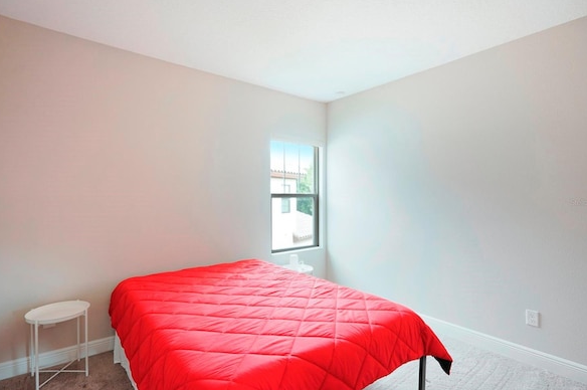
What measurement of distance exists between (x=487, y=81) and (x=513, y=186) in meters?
0.92

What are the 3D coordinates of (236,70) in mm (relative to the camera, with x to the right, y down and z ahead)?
(-575, -1247, 3164)

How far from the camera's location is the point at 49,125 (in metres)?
2.34

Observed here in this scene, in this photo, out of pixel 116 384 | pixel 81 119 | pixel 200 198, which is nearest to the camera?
pixel 116 384

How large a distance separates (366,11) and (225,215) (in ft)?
7.25

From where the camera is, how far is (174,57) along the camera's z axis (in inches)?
112

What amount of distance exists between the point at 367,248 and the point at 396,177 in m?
0.91

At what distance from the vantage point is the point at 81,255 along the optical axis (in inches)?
96.7

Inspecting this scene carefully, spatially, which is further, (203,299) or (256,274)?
(256,274)

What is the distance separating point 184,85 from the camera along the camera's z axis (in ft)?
9.93

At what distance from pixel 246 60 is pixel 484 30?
1944 millimetres

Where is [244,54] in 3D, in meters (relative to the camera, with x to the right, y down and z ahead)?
(-0.44, -1.25, 2.80)

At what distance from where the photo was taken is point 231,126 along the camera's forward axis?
132 inches

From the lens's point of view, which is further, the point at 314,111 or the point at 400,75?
the point at 314,111

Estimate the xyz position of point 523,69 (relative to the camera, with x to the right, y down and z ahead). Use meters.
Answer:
(1.82, -0.99, 2.56)

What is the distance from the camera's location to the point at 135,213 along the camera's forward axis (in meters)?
2.71

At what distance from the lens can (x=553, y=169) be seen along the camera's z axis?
241 cm

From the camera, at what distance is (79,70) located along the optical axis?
2471mm

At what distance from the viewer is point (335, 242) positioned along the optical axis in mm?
4098

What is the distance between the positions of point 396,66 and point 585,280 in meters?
2.29

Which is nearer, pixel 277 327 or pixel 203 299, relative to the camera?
pixel 277 327

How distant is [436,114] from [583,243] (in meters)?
1.56

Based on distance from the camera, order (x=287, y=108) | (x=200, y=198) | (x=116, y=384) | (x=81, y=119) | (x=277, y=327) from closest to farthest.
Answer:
(x=277, y=327) → (x=116, y=384) → (x=81, y=119) → (x=200, y=198) → (x=287, y=108)
